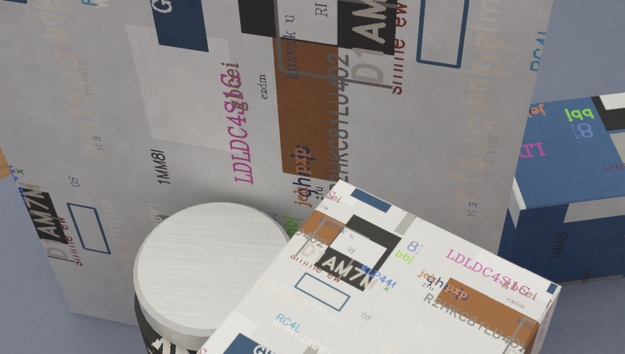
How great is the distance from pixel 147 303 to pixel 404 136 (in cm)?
11.1

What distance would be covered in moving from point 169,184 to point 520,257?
186 millimetres

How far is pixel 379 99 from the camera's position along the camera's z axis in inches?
12.13

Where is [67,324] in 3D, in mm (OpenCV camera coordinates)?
(-127, 77, 479)

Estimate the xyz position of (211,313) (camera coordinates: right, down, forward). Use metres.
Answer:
(-0.036, 0.049, 0.332)

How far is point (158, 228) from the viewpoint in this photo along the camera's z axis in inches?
14.07

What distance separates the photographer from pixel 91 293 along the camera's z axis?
462 mm

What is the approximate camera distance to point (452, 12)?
0.273 m

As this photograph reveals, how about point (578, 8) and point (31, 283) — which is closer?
point (31, 283)

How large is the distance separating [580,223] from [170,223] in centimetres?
20.2

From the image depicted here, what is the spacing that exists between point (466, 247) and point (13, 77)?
190 millimetres

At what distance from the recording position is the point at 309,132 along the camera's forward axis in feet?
1.081

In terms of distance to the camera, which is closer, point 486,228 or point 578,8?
point 486,228

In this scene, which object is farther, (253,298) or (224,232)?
(224,232)

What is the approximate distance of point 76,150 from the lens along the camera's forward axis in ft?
1.222

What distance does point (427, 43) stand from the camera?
0.934 feet

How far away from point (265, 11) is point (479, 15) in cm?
6.7

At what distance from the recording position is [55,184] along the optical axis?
395 millimetres

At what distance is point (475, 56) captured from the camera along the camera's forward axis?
28.4cm

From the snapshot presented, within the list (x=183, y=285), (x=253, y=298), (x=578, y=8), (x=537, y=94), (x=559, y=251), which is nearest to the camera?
(x=253, y=298)

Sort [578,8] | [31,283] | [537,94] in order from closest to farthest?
[31,283] → [537,94] → [578,8]

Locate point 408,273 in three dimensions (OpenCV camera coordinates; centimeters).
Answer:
(2.6, 2.6, 24.7)

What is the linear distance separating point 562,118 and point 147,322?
0.235 m
